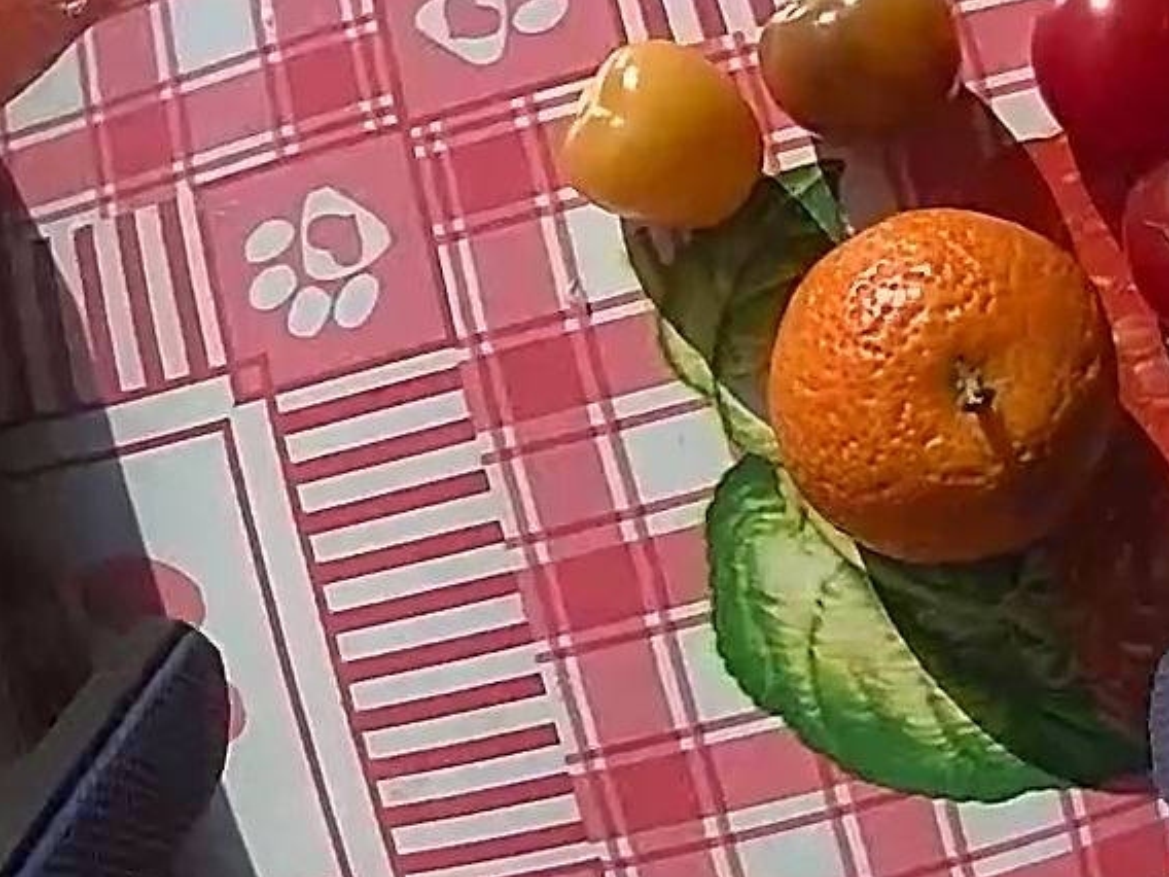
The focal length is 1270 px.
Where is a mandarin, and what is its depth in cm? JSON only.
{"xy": [941, 383], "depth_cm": 12.1}
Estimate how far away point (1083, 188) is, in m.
0.152
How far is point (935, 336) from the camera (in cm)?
12.1
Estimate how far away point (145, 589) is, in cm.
15.1
